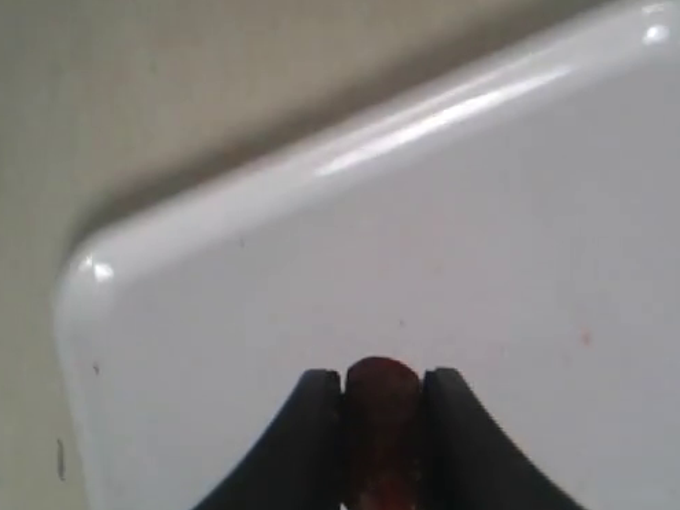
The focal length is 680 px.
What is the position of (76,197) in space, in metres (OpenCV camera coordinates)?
(-0.104, -0.023, 0.274)

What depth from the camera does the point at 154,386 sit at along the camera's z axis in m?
0.254

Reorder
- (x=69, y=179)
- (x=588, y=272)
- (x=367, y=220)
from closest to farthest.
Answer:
(x=588, y=272)
(x=367, y=220)
(x=69, y=179)

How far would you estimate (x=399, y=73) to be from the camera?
233mm

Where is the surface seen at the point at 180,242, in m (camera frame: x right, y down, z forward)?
(-0.059, -0.005, 0.256)

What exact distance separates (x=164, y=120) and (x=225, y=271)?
65 millimetres

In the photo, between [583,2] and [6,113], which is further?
[6,113]

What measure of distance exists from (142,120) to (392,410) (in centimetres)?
19.7

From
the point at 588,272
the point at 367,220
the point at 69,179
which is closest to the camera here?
the point at 588,272

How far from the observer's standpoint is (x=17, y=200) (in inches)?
11.17

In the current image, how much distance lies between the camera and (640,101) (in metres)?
0.204

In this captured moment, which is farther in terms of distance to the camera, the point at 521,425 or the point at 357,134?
the point at 357,134

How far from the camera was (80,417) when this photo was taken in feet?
0.864

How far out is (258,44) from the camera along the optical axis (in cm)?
25.3

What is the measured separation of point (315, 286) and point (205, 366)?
0.165ft

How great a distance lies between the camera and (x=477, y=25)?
0.739ft

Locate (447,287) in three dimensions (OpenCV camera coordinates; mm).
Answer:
(35, 11, 219)

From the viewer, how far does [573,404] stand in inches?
7.99

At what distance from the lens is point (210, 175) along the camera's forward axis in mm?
253

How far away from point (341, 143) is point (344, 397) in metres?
0.137

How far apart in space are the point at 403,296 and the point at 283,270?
0.146 feet

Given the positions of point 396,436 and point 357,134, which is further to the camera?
point 357,134

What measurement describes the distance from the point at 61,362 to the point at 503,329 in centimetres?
17.0
